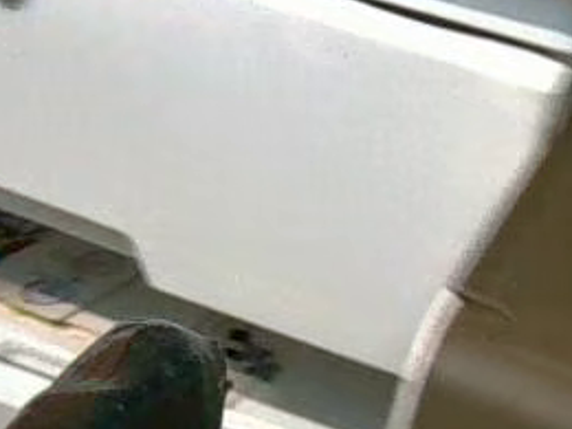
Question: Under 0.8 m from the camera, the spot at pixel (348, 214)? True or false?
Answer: true

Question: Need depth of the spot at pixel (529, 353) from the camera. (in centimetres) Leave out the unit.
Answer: 21.6

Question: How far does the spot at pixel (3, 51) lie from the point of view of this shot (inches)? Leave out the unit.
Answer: 15.1

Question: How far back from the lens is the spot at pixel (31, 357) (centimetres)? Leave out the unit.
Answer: 53.2

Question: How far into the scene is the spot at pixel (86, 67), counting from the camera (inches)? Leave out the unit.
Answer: 14.6

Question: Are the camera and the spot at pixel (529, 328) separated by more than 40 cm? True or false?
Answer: false

